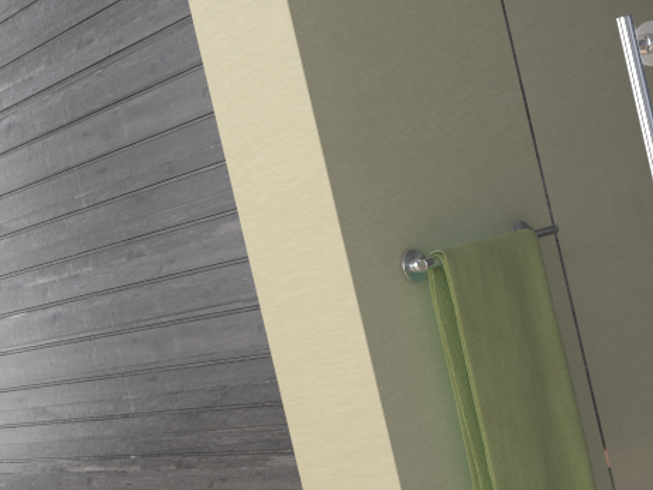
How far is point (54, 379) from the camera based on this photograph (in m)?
3.99

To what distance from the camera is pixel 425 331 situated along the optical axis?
1727 mm

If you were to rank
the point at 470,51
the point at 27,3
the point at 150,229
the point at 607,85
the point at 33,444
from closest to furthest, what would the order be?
the point at 607,85 < the point at 470,51 < the point at 150,229 < the point at 27,3 < the point at 33,444

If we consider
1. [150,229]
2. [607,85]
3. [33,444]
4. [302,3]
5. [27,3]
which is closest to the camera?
[607,85]

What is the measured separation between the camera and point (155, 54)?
130 inches

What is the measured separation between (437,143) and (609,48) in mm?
477

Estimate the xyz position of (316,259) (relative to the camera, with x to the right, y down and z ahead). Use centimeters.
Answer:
(-1, 2, 169)

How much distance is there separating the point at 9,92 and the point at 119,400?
103 cm

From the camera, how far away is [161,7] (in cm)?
326

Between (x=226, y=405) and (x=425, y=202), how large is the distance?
1.72m

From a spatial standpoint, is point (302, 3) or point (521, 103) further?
point (521, 103)

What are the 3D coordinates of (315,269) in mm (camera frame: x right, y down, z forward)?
(-16, 33, 1697)

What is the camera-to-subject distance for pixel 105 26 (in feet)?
11.3

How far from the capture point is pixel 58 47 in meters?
3.64

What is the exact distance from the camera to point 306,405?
5.77 ft

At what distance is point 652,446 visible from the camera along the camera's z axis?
4.58 feet

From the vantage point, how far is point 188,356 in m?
3.44

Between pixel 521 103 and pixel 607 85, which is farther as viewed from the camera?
pixel 521 103

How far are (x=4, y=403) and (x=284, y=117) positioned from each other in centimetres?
287

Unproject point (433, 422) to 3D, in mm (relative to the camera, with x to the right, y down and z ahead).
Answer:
(145, 242, 1711)

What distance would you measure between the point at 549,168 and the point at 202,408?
2.17 meters

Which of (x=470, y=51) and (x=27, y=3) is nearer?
(x=470, y=51)

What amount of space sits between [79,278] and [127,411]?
431mm
